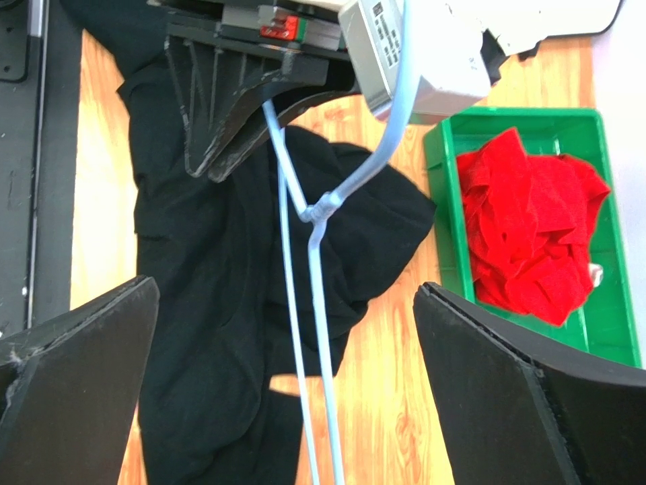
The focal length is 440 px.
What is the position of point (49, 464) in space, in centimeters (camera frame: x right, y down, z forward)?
(-5.3, 4.3, 7.9)

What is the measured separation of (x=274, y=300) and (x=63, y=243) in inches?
8.57

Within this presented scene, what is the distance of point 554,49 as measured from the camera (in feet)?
2.172

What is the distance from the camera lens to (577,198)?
1.862 ft

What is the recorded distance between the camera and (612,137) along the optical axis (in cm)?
65.7

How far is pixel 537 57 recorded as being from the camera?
650 mm

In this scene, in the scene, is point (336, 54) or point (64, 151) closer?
point (336, 54)

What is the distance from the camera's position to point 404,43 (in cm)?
13.4

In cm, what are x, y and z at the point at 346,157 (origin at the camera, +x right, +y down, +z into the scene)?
(2.6, -9.7, 49.8)

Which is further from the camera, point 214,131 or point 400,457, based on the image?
point 400,457

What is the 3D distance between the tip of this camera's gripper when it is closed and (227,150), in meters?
0.130

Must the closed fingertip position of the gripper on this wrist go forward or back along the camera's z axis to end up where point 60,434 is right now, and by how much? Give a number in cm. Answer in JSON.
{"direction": "back", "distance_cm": 6.6}

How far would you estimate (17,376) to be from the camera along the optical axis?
0.228ft

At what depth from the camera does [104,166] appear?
42.9 centimetres

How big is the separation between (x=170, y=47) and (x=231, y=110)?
0.173 ft

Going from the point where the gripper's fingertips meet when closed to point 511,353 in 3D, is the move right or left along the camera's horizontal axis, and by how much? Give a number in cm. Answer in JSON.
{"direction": "right", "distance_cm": 5.0}

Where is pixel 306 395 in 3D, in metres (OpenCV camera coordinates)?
(-0.019, 0.163, 0.462)

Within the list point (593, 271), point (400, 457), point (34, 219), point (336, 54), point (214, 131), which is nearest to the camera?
point (336, 54)

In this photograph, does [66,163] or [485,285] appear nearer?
[66,163]

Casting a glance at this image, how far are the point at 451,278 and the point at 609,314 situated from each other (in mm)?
240

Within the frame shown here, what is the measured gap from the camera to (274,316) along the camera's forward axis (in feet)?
1.450

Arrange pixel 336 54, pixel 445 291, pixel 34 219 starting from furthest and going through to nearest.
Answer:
pixel 34 219, pixel 336 54, pixel 445 291

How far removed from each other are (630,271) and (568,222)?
0.612 ft

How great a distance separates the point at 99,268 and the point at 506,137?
463mm

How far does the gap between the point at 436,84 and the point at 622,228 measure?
0.638 m

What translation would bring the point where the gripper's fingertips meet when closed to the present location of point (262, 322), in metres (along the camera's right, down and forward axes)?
(-0.048, 0.062, 0.278)

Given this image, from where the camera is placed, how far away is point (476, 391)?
10.3 centimetres
